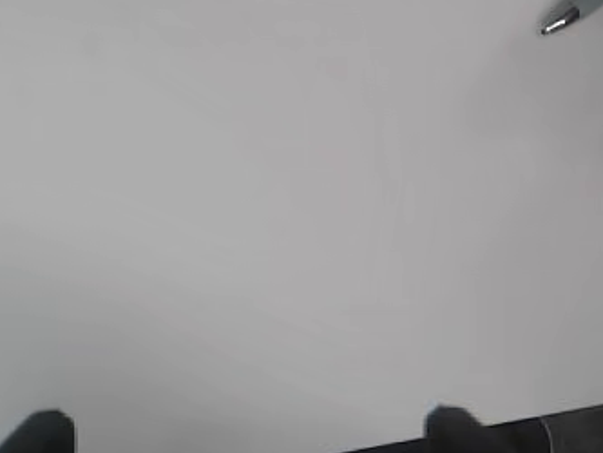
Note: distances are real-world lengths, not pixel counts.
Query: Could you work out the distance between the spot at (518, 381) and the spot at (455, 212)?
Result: 80 millimetres
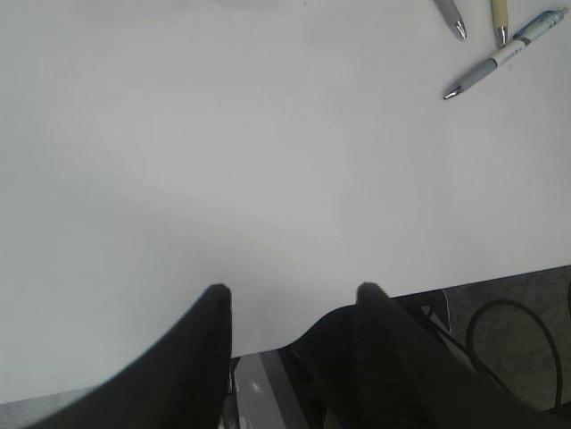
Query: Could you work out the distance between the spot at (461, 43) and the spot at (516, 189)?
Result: 141 millimetres
